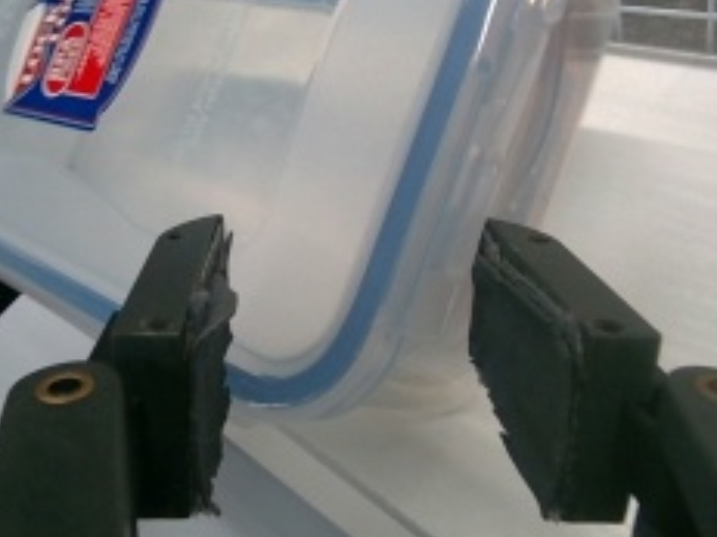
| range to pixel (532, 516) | 319 millimeters |
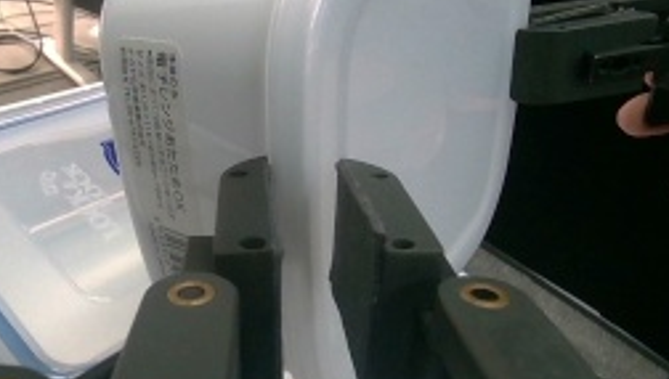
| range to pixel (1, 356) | 147 millimeters |
